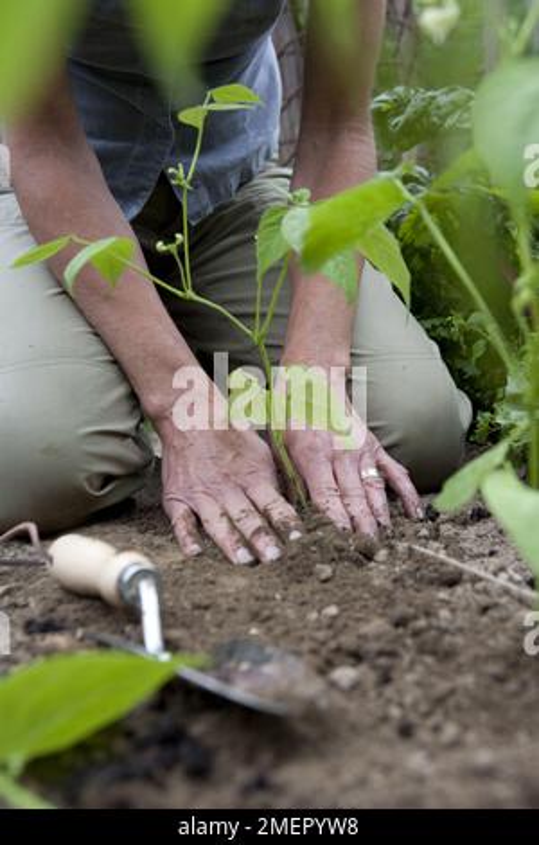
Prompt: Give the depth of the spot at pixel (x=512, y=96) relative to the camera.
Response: 123 cm

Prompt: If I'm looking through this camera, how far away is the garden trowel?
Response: 130 cm

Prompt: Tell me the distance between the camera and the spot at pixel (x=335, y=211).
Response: 129 cm

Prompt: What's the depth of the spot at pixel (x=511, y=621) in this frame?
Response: 143 cm

